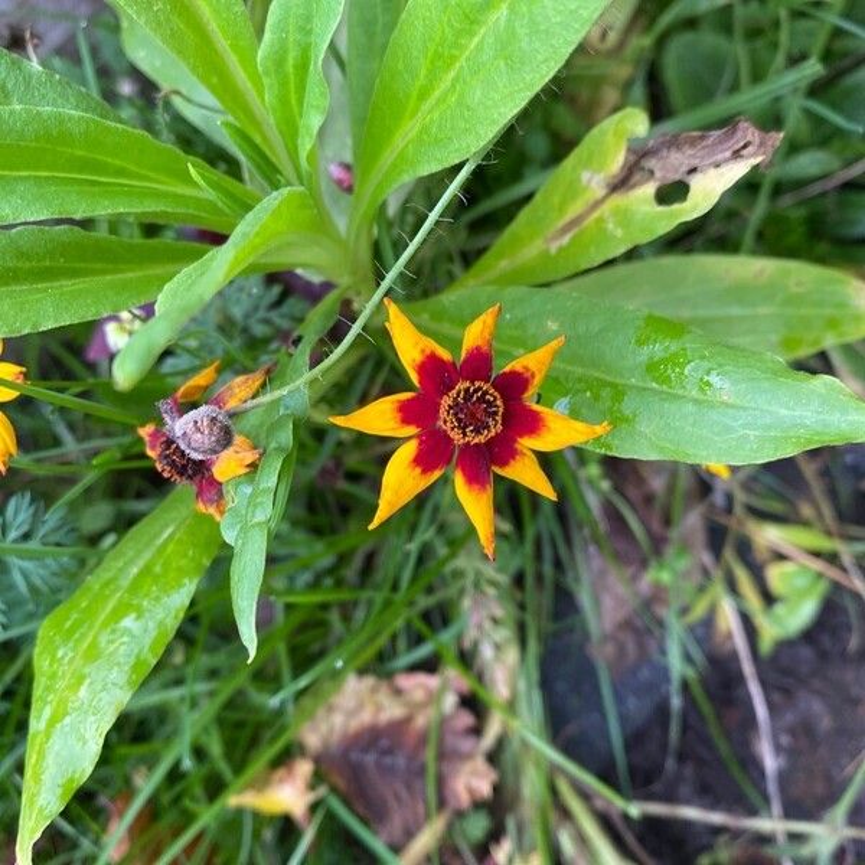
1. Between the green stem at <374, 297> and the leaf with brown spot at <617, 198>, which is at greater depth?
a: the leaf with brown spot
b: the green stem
a
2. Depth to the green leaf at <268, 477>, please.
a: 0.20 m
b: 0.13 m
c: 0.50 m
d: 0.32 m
d
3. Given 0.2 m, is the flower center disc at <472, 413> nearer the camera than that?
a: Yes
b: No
b
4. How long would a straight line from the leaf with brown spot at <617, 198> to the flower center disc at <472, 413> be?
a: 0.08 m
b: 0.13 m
a
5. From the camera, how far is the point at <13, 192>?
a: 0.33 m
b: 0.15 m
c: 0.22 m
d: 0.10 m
a
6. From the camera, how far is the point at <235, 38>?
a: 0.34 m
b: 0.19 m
a
